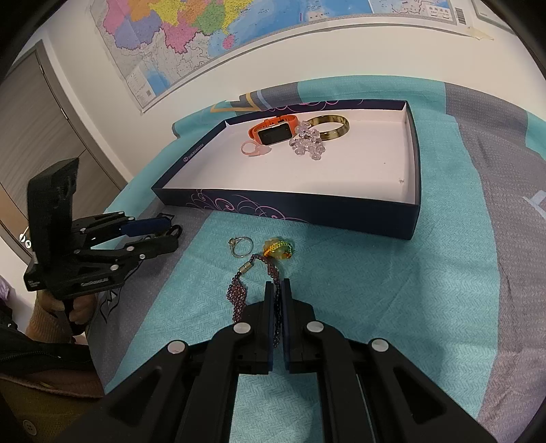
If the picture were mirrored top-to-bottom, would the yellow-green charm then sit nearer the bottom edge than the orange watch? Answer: no
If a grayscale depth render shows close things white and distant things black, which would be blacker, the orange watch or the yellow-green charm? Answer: the orange watch
